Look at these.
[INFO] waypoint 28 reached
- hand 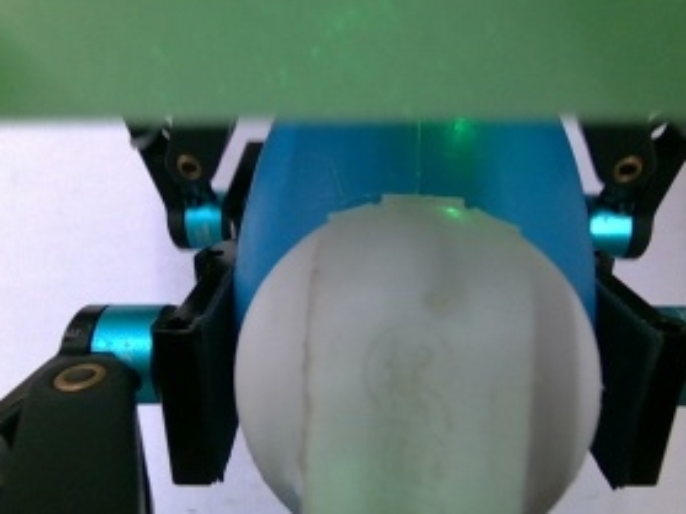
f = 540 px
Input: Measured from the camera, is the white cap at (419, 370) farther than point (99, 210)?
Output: No.
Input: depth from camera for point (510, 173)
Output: 75 mm.
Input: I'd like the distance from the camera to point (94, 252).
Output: 342 mm.
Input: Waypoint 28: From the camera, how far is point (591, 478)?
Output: 318 mm.
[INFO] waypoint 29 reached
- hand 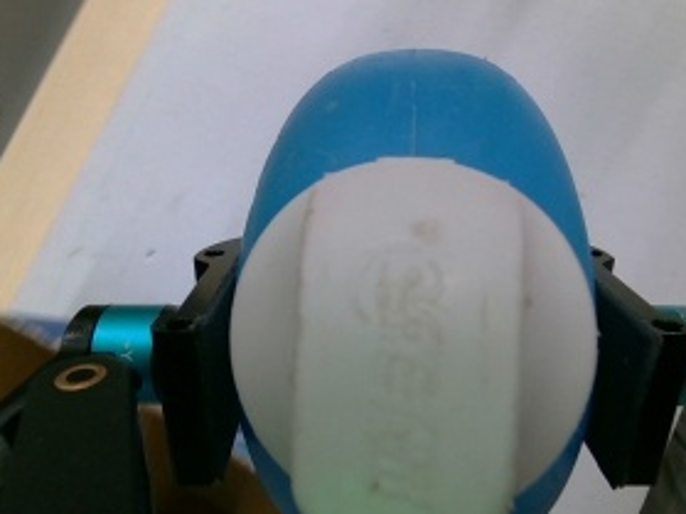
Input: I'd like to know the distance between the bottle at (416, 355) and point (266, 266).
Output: 25 mm.
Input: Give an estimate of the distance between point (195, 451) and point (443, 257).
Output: 52 mm.
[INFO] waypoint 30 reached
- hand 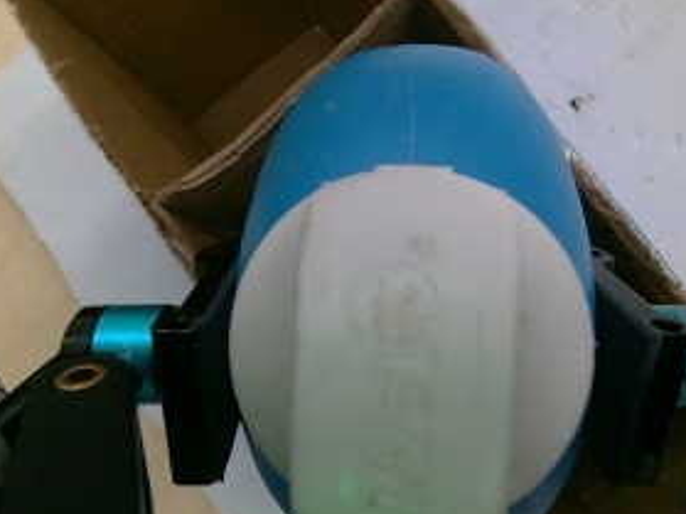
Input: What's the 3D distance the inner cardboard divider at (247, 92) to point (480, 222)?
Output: 274 mm.
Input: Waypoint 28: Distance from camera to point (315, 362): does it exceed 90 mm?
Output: No.
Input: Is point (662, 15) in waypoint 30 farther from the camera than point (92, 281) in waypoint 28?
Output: No.
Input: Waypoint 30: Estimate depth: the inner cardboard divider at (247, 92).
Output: 311 mm.
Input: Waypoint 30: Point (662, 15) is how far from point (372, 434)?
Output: 326 mm.
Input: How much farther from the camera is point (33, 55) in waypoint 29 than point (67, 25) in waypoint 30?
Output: 1110 mm.
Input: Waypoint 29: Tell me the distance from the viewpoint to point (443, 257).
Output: 61 mm.
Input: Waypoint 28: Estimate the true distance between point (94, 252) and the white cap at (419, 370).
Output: 332 mm.
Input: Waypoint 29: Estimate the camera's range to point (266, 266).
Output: 74 mm.
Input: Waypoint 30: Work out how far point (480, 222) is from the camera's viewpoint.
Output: 63 mm.
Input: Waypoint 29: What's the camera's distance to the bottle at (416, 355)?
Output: 59 mm.
